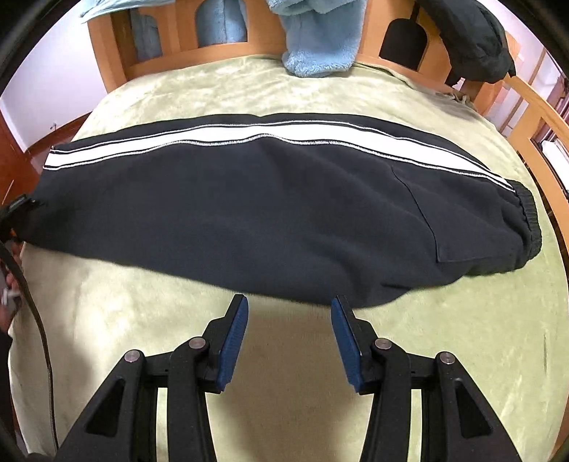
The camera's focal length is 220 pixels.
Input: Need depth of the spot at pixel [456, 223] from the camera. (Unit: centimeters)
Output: Somewhere near 20.9 cm.
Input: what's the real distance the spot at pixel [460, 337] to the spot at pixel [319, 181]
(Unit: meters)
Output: Around 0.252 m.
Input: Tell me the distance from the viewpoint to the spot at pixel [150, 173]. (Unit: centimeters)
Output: The spot at pixel [150, 173] sits about 25.8 cm away.
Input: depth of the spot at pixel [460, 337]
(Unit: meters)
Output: It's roughly 0.173 m from the lens.
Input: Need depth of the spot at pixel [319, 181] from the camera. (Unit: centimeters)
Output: Around 25.8 cm.
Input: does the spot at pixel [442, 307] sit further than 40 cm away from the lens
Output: No.
